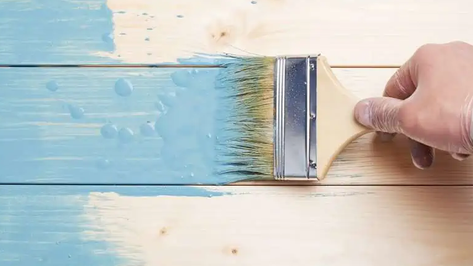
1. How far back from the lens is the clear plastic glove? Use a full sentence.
The range from the camera to the clear plastic glove is 0.536 m.
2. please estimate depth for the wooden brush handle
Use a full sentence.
Looking through the camera, the wooden brush handle is about 0.603 m away.
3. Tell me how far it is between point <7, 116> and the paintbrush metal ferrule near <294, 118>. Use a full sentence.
Going straight from point <7, 116> to the paintbrush metal ferrule near <294, 118> covers 0.252 m.
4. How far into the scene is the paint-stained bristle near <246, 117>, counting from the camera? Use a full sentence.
The distance between the lens and the paint-stained bristle near <246, 117> is 0.624 m.
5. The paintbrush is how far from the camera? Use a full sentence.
The camera is separated from the paintbrush by 0.605 m.
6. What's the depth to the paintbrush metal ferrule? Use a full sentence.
The paintbrush metal ferrule lies at roughly 0.603 m from the camera.
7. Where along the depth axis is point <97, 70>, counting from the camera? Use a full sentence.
From the lens, point <97, 70> is about 0.645 m away.
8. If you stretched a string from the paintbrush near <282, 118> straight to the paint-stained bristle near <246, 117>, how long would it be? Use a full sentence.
The distance from the paintbrush near <282, 118> to the paint-stained bristle near <246, 117> is 0.035 m.
